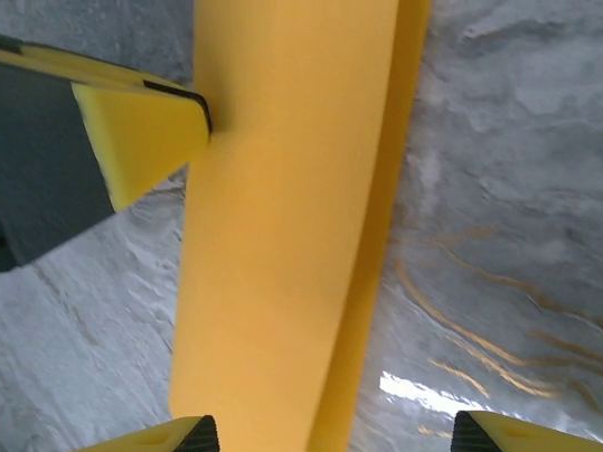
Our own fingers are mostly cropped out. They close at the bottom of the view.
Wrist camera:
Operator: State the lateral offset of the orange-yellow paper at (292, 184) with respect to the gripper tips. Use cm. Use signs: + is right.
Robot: -1.3
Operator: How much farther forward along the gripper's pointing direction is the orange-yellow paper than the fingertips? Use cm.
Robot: 7.2
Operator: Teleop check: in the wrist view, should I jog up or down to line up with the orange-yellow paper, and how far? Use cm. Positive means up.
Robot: +3.6
